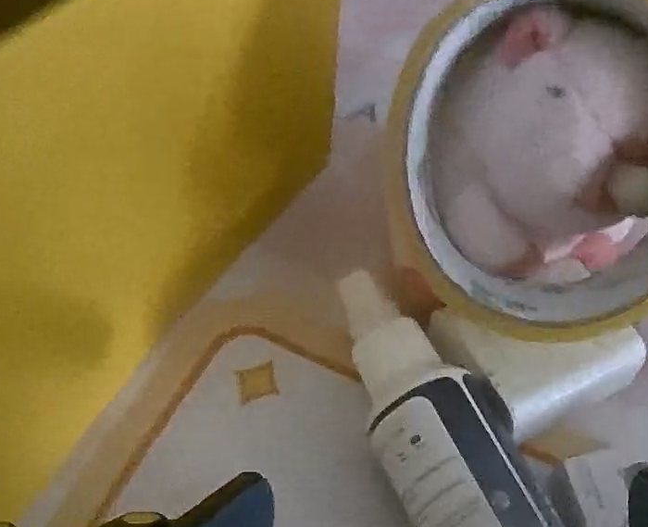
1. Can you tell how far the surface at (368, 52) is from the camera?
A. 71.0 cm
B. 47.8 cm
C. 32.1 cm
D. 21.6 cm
C
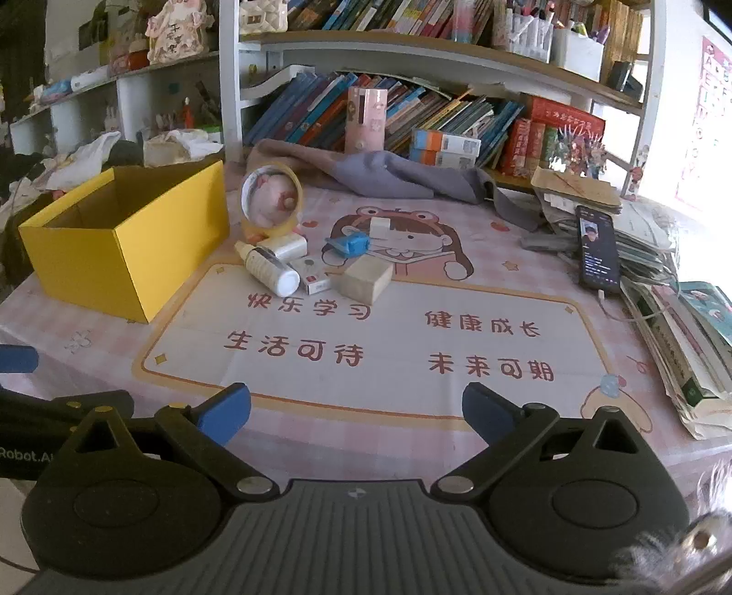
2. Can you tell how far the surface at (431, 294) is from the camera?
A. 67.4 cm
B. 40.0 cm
B
